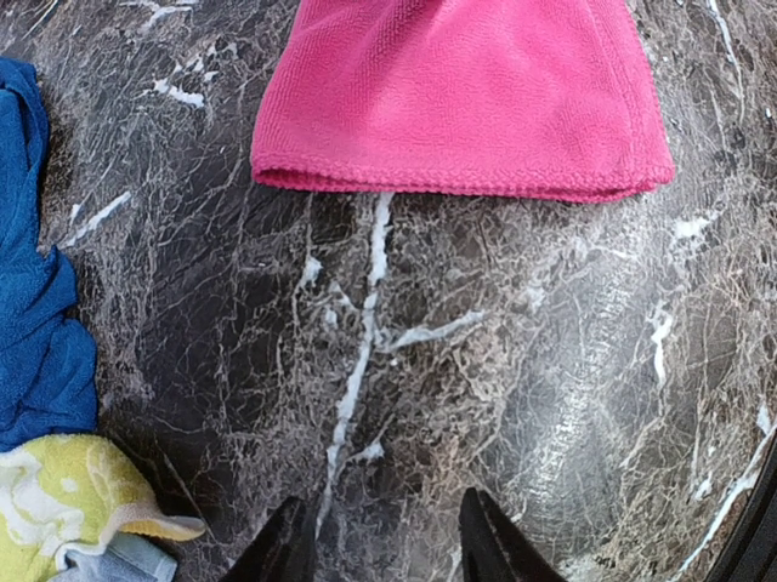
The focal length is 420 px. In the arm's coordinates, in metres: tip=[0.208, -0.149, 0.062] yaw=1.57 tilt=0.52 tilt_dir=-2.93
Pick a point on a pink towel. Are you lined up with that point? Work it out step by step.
Pink towel: at (498, 97)
Going straight down, the gripper lands at: (404, 453)
Error right in the image ≈ 0.039 m
Error up in the image ≈ 0.127 m
Image right, in the arm's axes = (cos(yaw), sin(yaw)) = (cos(1.57), sin(1.57)) = (0.001, 1.000)
Image up, in the arm's axes = (-sin(yaw), cos(yaw)) = (-1.000, 0.001)
Move = error right × image right + error up × image up = 0.039 × (0.001, 1.000) + 0.127 × (-1.000, 0.001) = (-0.127, 0.039) m
New position = tip + move = (0.208, -0.149) + (-0.127, 0.039) = (0.081, -0.110) m
Length of the move = √((-0.127)² + 0.039²) = 0.133 m
Lined up (within 0.02 m)? 0.133 ≥ 0.02, so no
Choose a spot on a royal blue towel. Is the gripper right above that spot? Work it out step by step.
Royal blue towel: at (46, 348)
Going straight down, the gripper lands at: (404, 453)
Error right in the image ≈ -0.163 m
Error up in the image ≈ 0.036 m
Image right, in the arm's axes = (cos(yaw), sin(yaw)) = (cos(1.57), sin(1.57)) = (0.001, 1.000)
Image up, in the arm's axes = (-sin(yaw), cos(yaw)) = (-1.000, 0.001)
Move = error right × image right + error up × image up = -0.163 × (0.001, 1.000) + 0.036 × (-1.000, 0.001) = (-0.036, -0.163) m
New position = tip + move = (0.208, -0.149) + (-0.036, -0.163) = (0.172, -0.312) m
Length of the move = √((-0.036)² + (-0.163)²) = 0.167 m
Lined up (within 0.02 m)? 0.167 ≥ 0.02, so no
